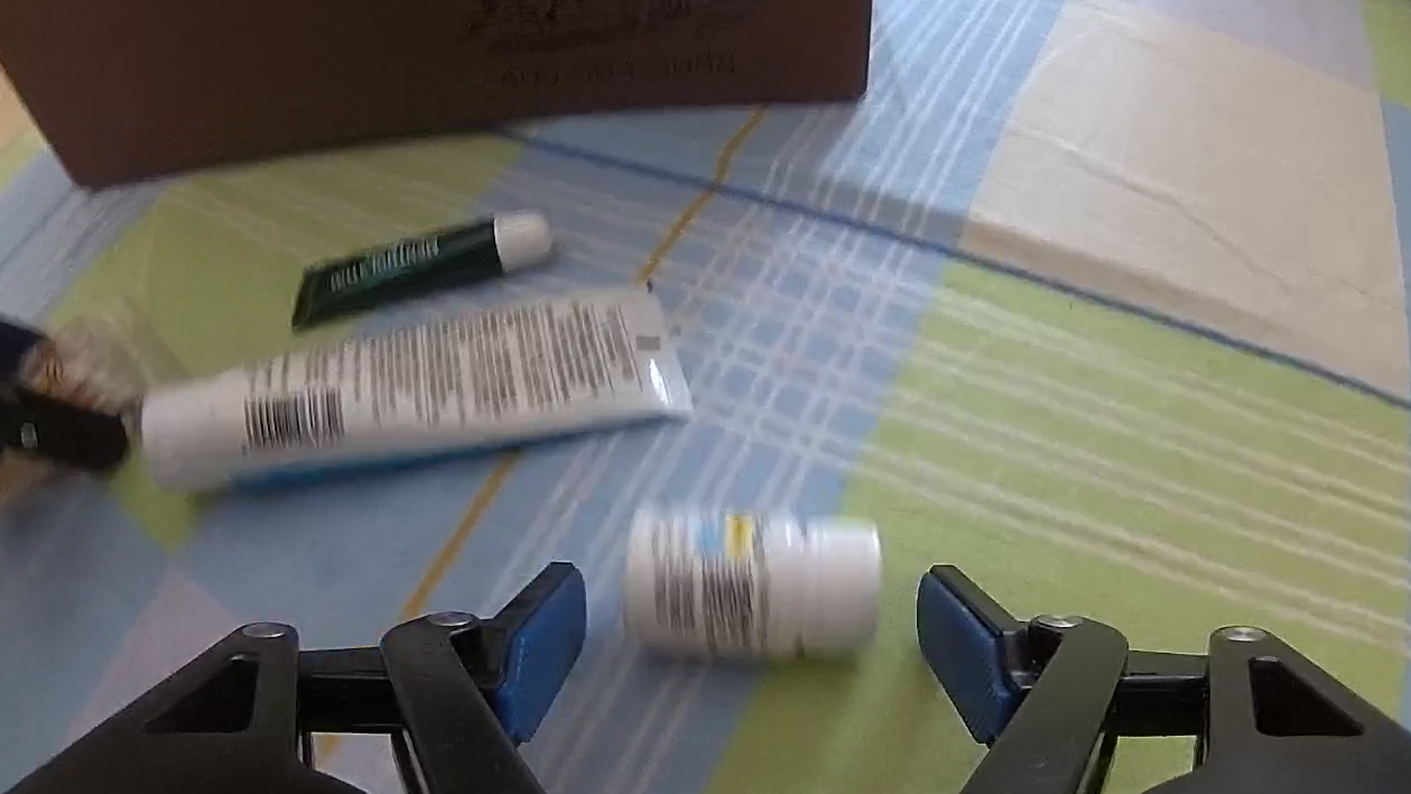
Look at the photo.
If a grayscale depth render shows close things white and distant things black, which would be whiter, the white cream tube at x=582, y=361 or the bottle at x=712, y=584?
The bottle.
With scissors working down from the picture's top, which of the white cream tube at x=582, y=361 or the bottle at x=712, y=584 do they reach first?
The white cream tube.
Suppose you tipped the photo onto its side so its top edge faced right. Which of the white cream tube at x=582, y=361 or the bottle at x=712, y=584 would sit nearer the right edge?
The white cream tube.
